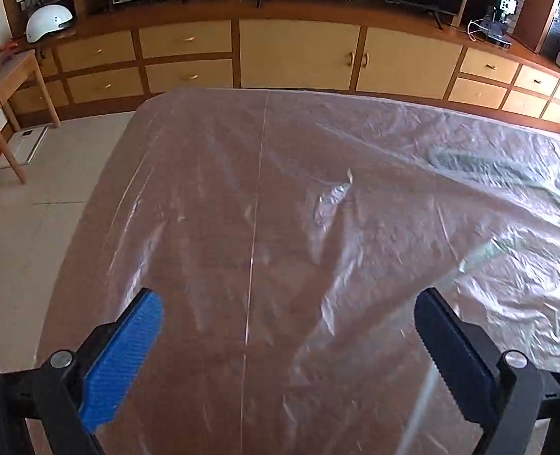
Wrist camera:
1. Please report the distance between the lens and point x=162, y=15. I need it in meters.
Roughly 1.127 m from the viewpoint.
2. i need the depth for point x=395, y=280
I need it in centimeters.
I'd estimate 14.4 cm.
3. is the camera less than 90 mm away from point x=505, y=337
no
